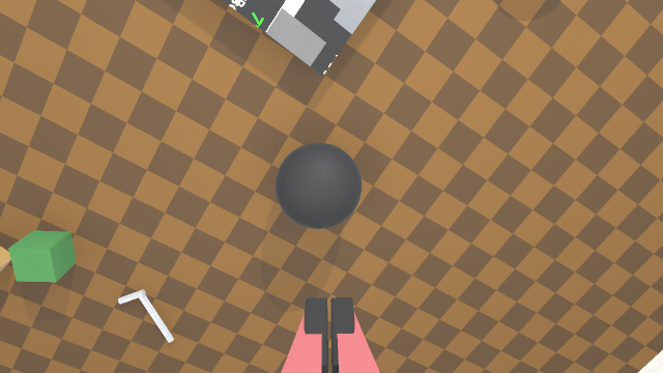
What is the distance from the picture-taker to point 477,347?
13.87 inches

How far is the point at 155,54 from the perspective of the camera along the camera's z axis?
247mm

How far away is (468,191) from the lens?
29.7 centimetres

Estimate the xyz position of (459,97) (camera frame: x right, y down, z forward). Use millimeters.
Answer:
(89, -62, 271)

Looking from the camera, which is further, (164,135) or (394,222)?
(394,222)

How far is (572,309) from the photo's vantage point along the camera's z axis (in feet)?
1.131

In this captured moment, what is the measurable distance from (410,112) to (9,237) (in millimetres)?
303

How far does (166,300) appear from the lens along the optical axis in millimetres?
312

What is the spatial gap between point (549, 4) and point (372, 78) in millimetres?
124

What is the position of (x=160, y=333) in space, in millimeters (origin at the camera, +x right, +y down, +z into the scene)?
(-142, 121, 322)

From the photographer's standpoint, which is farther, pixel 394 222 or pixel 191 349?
pixel 191 349

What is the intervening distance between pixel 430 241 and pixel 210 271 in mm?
175

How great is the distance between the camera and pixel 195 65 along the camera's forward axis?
25.1 cm

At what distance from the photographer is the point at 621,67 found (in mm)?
272

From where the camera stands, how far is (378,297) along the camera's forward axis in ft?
1.068

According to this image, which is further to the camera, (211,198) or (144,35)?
(211,198)

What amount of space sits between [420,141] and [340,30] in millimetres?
96
